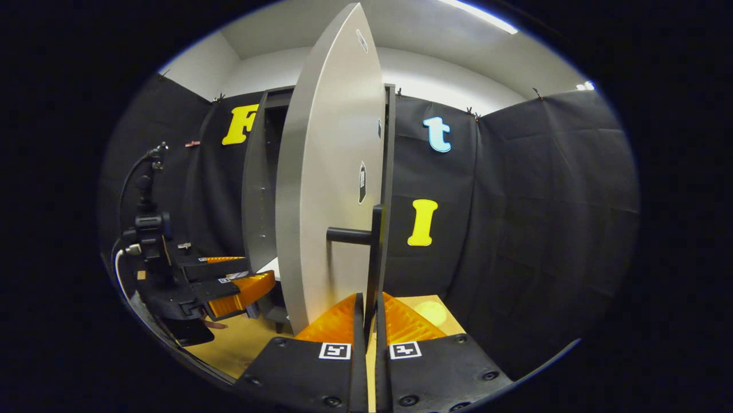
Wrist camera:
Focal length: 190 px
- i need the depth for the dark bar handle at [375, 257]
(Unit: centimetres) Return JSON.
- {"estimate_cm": 11.5}
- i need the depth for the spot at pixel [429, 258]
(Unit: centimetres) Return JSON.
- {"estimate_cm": 97.1}
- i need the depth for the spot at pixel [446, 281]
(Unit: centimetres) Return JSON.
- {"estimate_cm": 99.0}
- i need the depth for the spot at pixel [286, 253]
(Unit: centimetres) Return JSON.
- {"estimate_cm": 8.6}
